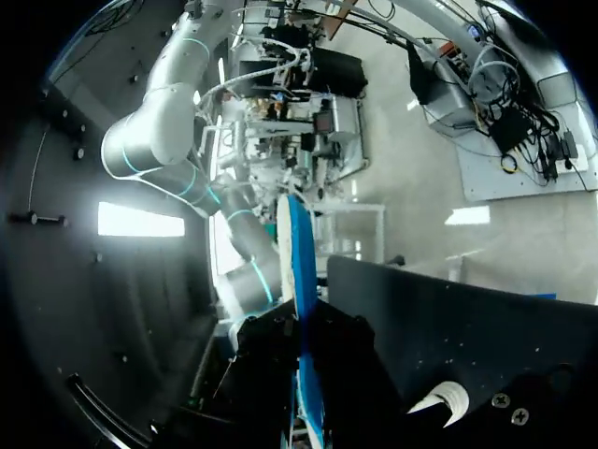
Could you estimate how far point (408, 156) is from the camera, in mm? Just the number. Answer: 1167
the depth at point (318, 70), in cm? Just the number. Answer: 137.9
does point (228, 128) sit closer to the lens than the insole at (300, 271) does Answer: nope
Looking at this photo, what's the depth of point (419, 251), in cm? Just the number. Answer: 113.9
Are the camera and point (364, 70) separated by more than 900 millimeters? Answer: yep
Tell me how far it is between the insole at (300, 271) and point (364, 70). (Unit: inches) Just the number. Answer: 87.4
